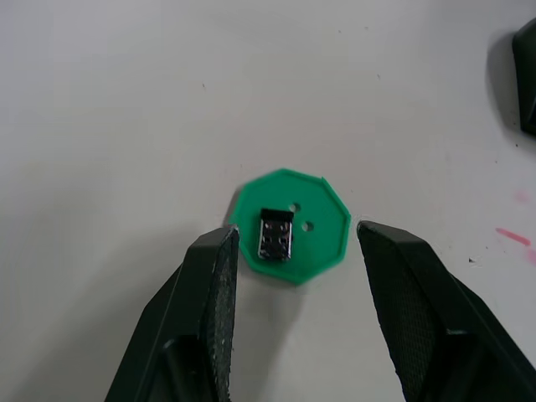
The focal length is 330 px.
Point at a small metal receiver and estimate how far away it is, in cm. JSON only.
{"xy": [275, 235], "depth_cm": 12.1}
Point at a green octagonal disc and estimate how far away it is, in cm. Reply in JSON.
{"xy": [293, 224], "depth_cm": 12.6}
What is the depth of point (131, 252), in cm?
12.0
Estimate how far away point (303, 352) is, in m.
0.107
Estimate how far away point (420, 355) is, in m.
0.064
